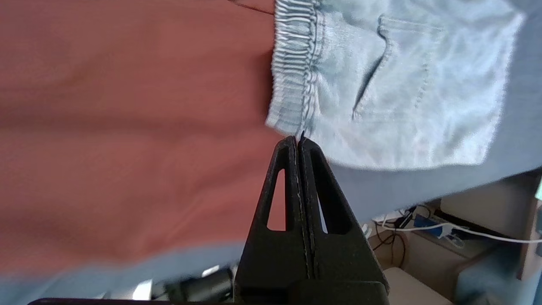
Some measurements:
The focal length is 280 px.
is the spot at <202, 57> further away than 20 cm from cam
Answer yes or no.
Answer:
yes
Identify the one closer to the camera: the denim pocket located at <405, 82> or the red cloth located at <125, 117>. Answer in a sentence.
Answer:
The red cloth is closest.
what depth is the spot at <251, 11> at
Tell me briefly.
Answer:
Close to 27.0 cm.
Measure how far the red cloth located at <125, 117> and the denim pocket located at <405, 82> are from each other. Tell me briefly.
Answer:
34.4 cm
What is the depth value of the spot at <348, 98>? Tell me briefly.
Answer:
34.1 cm from the camera.
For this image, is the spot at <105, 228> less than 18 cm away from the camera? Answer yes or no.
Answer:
no
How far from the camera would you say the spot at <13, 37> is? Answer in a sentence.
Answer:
The depth is 18.3 cm.
